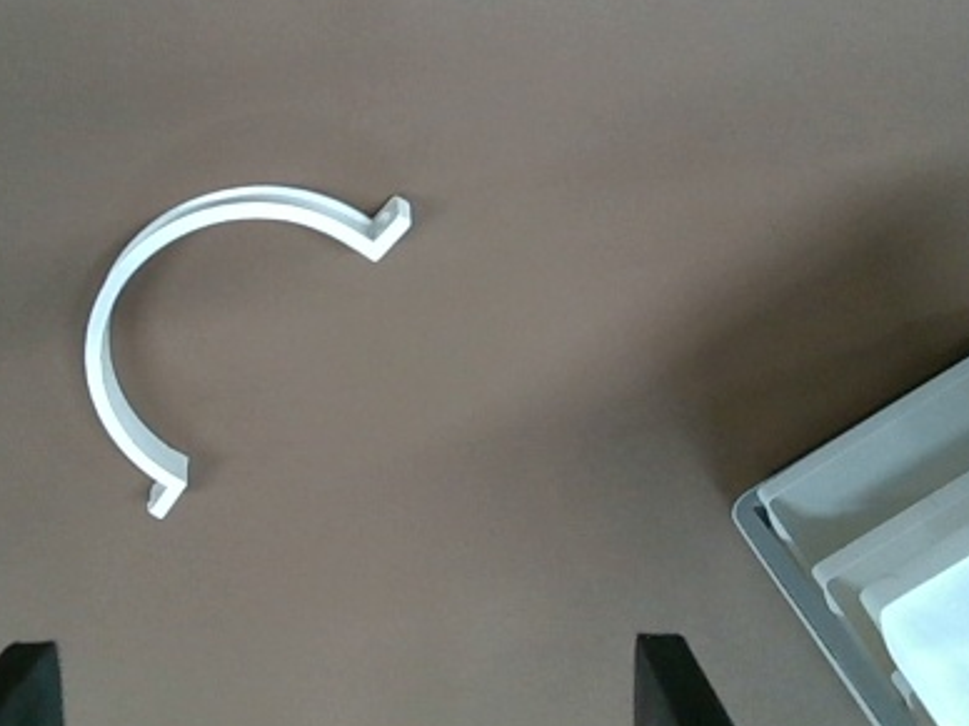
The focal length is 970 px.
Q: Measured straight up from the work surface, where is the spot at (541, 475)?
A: 0.0in
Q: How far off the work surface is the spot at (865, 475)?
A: 0.8in
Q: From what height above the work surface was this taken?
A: 16.7in
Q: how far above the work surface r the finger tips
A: 11.7in
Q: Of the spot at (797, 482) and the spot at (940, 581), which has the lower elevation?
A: the spot at (797, 482)
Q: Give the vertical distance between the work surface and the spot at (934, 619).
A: 5.5in
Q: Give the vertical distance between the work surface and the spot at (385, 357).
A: 0.0in
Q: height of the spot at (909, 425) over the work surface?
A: 0.7in
